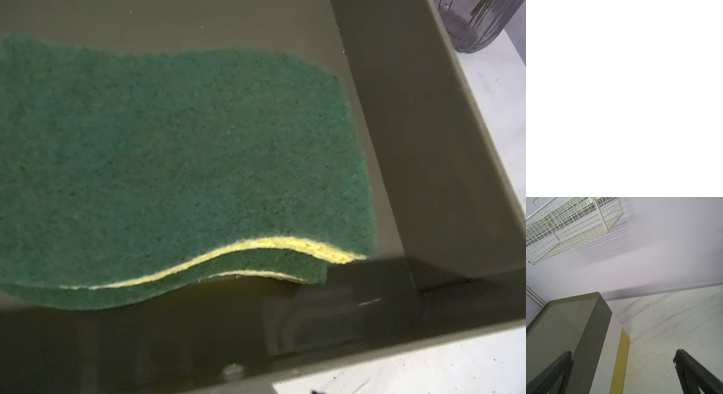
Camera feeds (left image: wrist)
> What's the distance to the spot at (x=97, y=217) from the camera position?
82 millimetres
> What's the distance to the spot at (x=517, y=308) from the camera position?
102 millimetres
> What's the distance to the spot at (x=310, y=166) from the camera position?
107 millimetres
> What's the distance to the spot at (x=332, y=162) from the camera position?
110 millimetres
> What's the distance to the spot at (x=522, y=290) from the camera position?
105 millimetres
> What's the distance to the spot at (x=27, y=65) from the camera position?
96 millimetres
